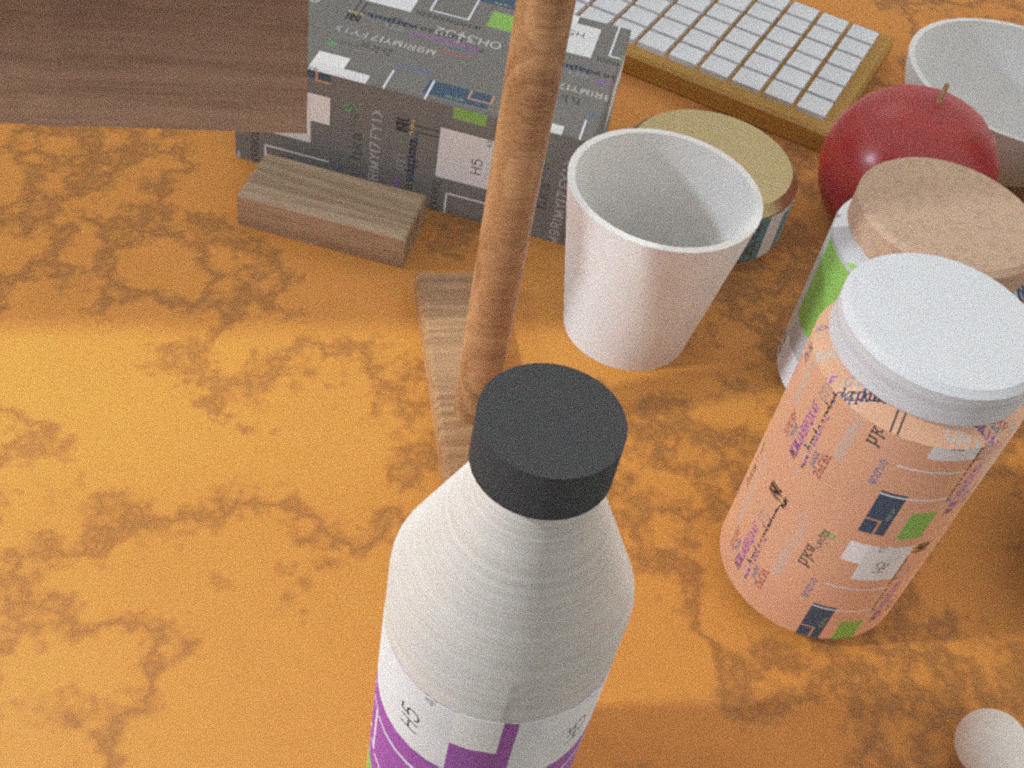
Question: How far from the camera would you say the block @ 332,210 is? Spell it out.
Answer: five hundred six millimetres

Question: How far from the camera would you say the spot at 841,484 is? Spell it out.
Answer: three hundred fifty-one millimetres

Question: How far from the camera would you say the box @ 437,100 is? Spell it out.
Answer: five hundred one millimetres

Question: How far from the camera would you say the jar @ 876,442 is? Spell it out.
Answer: three hundred thirty-four millimetres

